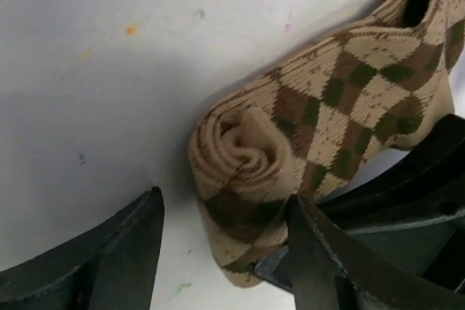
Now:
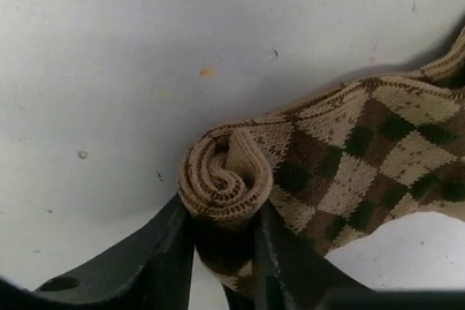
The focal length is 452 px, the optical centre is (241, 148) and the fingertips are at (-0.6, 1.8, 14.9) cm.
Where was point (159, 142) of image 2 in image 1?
[84, 113]
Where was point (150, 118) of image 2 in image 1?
[73, 83]
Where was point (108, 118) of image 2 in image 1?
[22, 83]
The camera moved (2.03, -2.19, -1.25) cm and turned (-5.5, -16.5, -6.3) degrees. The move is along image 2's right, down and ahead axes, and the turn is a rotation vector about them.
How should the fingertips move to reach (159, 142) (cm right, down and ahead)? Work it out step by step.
In image 1: (84, 113)
Lens distortion: small
With the camera's turn undone = (84, 113) rotated by (5.5, 16.5, 6.3) degrees = (226, 62)
Disparity in y = 62 - 142 = -80 px
Pixels from centre = 62 - 148 = -86 px
Depth = (focal length · move down - pixels from centre · move ahead) / disparity = (452 · (-2.19) - (-86) · (-1.25)) / (-80) = (-989.88 - 107.5) / (-80) = -1097.38 / (-80) = 13.7 cm
Right of the camera = (x - centre x) · depth / focal length = (159 - 241) · 13.7 / 452 = -2.5 cm
Down from the camera = (y - centre y) · depth / focal length = (142 - 148) · 13.7 / 452 = -0.2 cm
From the fingertips = (right, down, depth) - fingertips = (-2.5, -0.2, 13.7) - (-0.6, 1.8, 14.9) = (-1.9, -2.0, -1.2) cm
Between the fingers? no
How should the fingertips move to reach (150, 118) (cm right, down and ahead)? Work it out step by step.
In image 1: (73, 83)
Lens distortion: small
With the camera's turn undone = (73, 83) rotated by (5.5, 16.5, 6.3) degrees = (218, 33)
Disparity in y = 33 - 118 = -85 px
Pixels from centre = 33 - 148 = -115 px
Depth = (focal length · move down - pixels from centre · move ahead) / disparity = (452 · (-2.19) - (-115) · (-1.25)) / (-85) = (-989.88 - 143.75) / (-85) = -1133.63 / (-85) = 13.3 cm
Right of the camera = (x - centre x) · depth / focal length = (150 - 241) · 13.3 / 452 = -2.7 cm
Down from the camera = (y - centre y) · depth / focal length = (118 - 148) · 13.3 / 452 = -0.9 cm
From the fingertips = (right, down, depth) - fingertips = (-2.7, -0.9, 13.3) - (-0.6, 1.8, 14.9) = (-2.1, -2.7, -1.6) cm
Between the fingers? no
